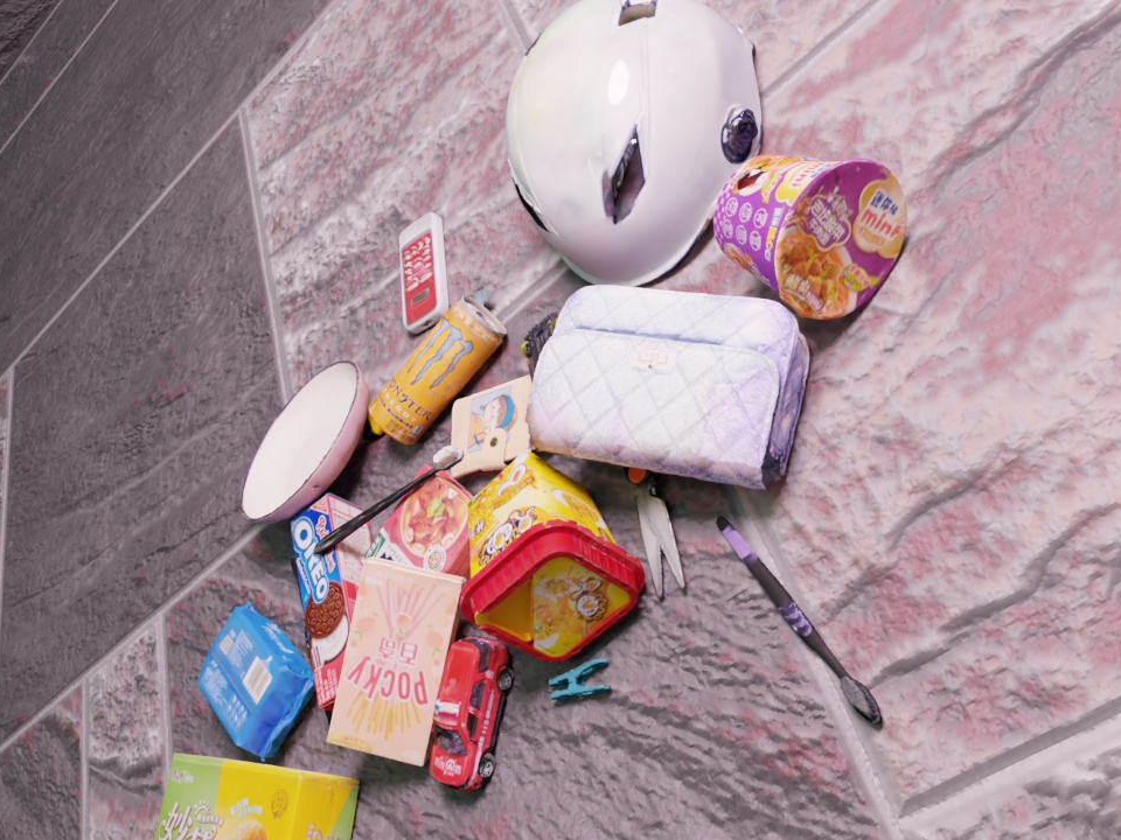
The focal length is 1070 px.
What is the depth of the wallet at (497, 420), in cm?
95.9
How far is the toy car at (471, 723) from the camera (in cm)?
85.7
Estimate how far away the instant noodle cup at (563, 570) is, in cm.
82.3
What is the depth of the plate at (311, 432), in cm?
110.4
